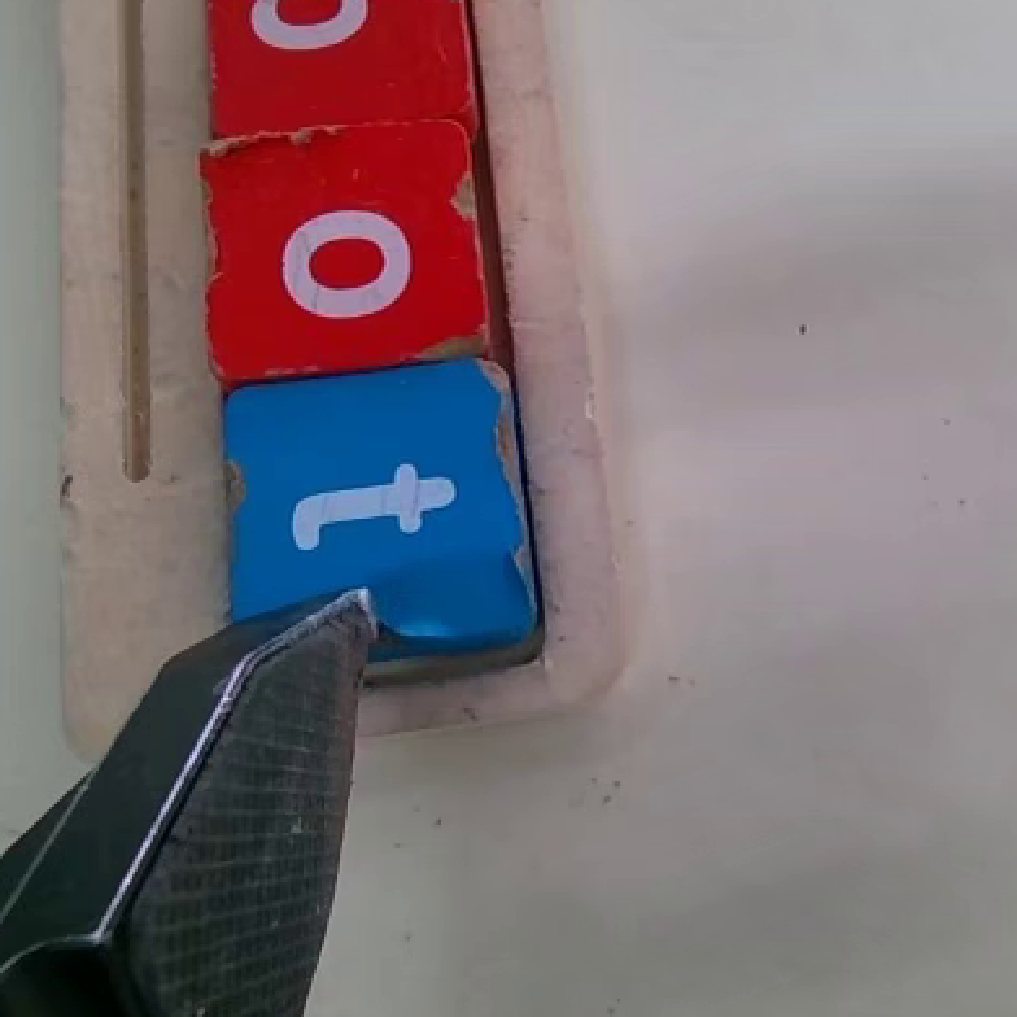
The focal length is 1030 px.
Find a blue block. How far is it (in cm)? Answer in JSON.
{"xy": [380, 478], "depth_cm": 10.9}
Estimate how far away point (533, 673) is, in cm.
11.4
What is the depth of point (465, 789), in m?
0.114
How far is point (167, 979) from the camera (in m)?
0.059
